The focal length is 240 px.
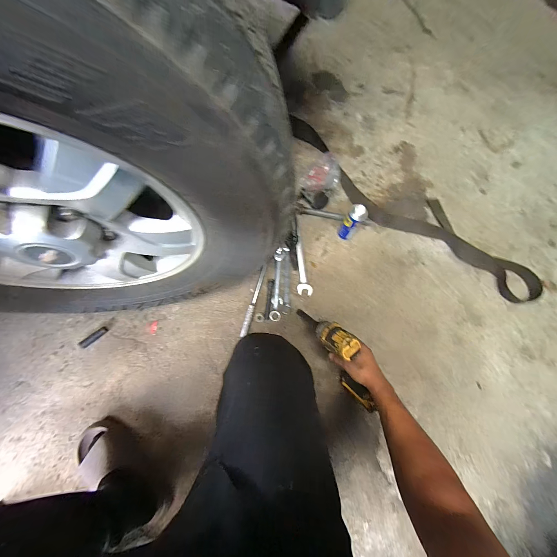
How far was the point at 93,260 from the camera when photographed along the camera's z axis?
0.399 m

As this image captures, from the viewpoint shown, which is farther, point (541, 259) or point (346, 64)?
point (346, 64)

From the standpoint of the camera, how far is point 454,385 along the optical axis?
72.4cm

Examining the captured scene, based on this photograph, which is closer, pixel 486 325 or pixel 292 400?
pixel 292 400

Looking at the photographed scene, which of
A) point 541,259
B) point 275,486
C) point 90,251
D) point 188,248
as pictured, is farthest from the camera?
point 541,259

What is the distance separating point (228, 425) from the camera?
0.381 meters

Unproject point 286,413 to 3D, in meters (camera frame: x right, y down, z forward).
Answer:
(0.013, 0.219, 0.396)

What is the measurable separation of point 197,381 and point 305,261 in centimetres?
49.1

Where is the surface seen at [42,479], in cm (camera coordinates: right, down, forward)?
(-61.0, 52.0, 63.0)

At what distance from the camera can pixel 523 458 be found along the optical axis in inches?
27.03

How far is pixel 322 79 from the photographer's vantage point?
39.33 inches

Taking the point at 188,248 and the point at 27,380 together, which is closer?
the point at 188,248

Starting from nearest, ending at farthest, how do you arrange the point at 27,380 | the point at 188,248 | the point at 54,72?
1. the point at 54,72
2. the point at 188,248
3. the point at 27,380

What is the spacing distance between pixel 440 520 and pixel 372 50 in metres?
1.566

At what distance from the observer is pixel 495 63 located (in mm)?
1174

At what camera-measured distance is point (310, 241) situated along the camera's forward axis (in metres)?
0.822

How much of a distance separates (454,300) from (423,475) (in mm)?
591

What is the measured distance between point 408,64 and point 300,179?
0.802 metres

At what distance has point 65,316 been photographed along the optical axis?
735 millimetres

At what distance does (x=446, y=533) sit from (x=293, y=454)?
21.4cm

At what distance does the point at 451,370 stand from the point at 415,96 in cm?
106.2

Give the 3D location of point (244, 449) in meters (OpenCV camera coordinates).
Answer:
(-0.050, 0.255, 0.363)

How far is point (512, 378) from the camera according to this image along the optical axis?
732 mm
